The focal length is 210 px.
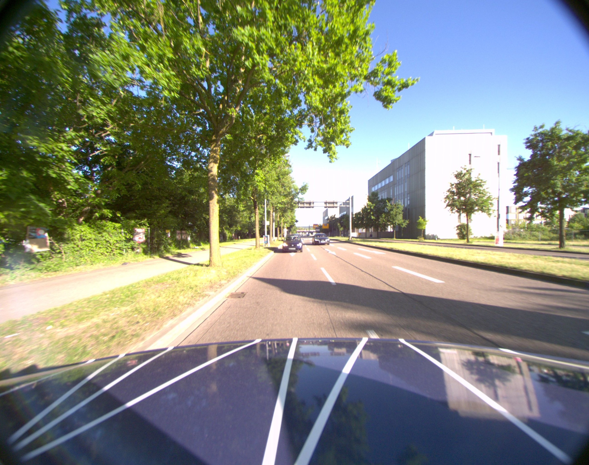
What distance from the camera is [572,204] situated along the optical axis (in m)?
17.4

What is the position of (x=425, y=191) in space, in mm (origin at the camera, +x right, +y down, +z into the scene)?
(29797, -9844, 47400)

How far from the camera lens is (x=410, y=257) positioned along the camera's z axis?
12.4 m

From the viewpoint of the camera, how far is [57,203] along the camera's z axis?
368 inches

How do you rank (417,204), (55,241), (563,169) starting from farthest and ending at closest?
1. (417,204)
2. (563,169)
3. (55,241)

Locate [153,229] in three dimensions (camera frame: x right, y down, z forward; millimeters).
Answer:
(-9415, -328, 13716)

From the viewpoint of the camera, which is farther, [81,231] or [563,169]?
[563,169]

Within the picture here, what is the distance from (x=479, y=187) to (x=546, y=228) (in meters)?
35.9

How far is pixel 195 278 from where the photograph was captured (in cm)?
700

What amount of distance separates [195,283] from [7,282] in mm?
5143

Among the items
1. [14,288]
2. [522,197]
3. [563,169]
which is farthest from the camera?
[522,197]

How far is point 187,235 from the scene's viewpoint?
67.7ft

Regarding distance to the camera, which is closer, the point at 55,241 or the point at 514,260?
the point at 55,241

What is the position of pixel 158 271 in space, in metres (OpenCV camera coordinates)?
(-5.81, 1.56, 8.75)

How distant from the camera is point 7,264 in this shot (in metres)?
6.40

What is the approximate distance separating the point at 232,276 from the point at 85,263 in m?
6.41

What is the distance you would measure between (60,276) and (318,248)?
17.3m

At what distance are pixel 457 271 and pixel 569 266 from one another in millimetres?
3905

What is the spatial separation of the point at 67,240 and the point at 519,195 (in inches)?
1231

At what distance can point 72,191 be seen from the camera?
7.06 metres

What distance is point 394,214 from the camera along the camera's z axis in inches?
1832

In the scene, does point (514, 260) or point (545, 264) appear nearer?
point (545, 264)

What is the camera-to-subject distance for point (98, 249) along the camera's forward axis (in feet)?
29.6
